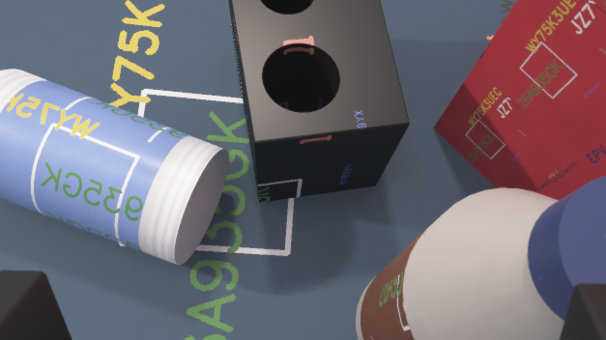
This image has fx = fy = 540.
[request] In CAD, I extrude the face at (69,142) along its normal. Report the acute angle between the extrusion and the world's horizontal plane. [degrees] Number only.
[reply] 88
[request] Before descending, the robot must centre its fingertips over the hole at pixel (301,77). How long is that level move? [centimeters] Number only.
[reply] 10.0
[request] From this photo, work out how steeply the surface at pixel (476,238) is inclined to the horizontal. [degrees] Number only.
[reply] 63
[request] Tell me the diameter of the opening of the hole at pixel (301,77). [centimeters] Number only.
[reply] 2.9
